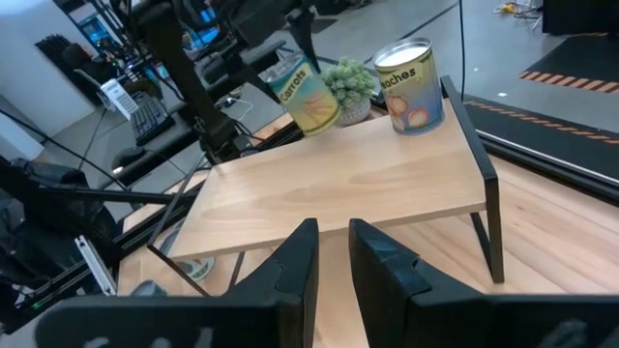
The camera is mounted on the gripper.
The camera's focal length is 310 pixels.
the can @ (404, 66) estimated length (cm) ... 11.2
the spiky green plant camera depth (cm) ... 67.0
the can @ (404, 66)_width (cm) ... 6.3
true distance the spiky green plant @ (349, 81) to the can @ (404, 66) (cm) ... 34.2
